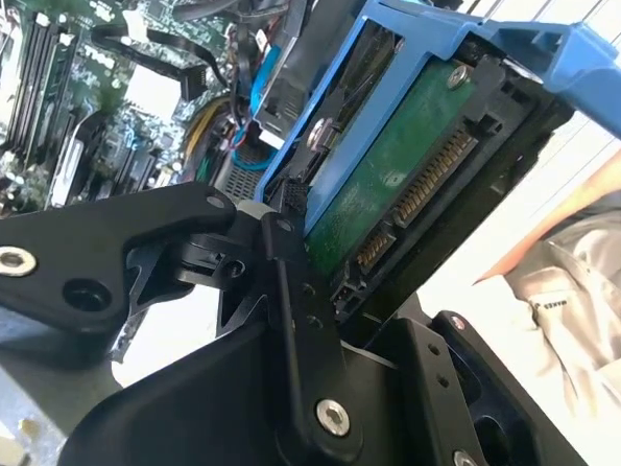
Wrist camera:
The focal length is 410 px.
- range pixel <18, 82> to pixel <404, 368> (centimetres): 44.1
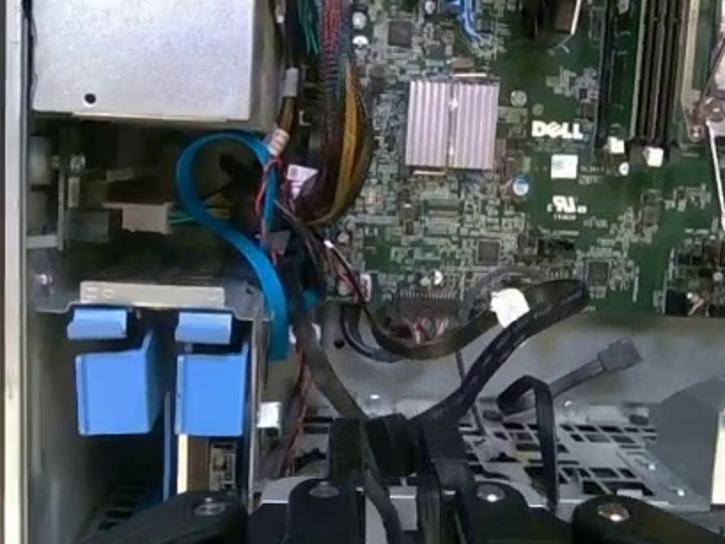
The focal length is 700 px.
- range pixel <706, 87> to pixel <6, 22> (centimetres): 31.3
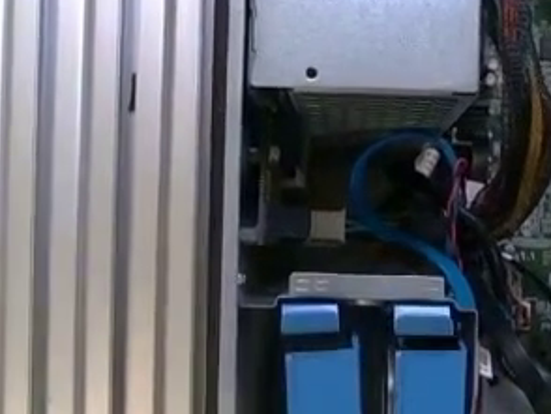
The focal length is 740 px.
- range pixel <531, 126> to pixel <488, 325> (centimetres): 7.4
